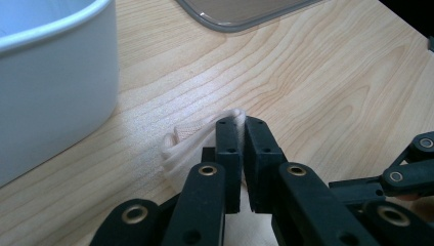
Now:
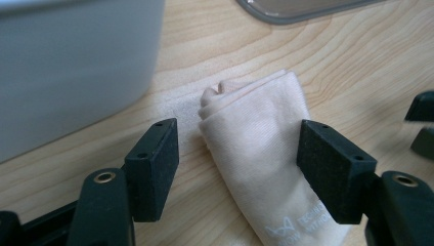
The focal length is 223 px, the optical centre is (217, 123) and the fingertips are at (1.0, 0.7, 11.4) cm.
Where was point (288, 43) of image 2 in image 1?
[242, 48]
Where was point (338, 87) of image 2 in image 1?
[293, 82]
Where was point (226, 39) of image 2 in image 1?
[184, 52]
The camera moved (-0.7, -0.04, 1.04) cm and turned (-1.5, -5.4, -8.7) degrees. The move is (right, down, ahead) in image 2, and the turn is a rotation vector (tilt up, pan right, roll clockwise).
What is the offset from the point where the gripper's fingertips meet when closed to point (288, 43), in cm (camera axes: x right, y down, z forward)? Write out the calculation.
Match in image 1: (242, 48)
Lens distortion: small
With the camera's turn undone = (242, 48) rotated by (1.5, 5.4, 8.7) degrees = (276, 46)
Shift in x = 276 − 288 = -12 px
Pixels from centre = 276 − 217 = 59 px
Depth = (focal length × move right − pixels from centre × move ahead) ÷ shift = (223 × (-0.7) − 59 × 1.04) ÷ (-12) = (-156.1 − 61.36) ÷ (-12) = -217.46 ÷ (-12) = 18.1 cm
Right of the camera = (x − centre x) × depth ÷ focal length = (288 − 217) × 18.1 ÷ 223 = 5.8 cm
Down from the camera = (y − centre y) × depth ÷ focal length = (43 − 123) × 18.1 ÷ 223 = -6.5 cm
Offset = (right, down, depth) − fingertips = (5.8, -6.5, 18.1) − (1.0, 0.7, 11.4) = (4.8, -7.2, 6.7) cm
Would closing now pinch that exact spot? no
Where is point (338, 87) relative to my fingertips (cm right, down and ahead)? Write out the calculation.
Match in image 1: (293, 82)
Lens distortion: small
With the camera's turn undone = (293, 82) rotated by (1.5, 5.4, 8.7) degrees = (324, 88)
Shift in x = 324 − 338 = -14 px
Pixels from centre = 324 − 217 = 107 px
Depth = (focal length × move right − pixels from centre × move ahead) ÷ shift = (223 × (-0.7) − 107 × 1.04) ÷ (-14) = (-156.1 − 111.28) ÷ (-14) = -267.38 ÷ (-14) = 19.1 cm
Right of the camera = (x − centre x) × depth ÷ focal length = (338 − 217) × 19.1 ÷ 223 = 10.4 cm
Down from the camera = (y − centre y) × depth ÷ focal length = (87 − 123) × 19.1 ÷ 223 = -3.1 cm
Offset = (right, down, depth) − fingertips = (10.4, -3.1, 19.1) − (1.0, 0.7, 11.4) = (9.4, -3.8, 7.7) cm
Would closing now pinch that exact spot? no
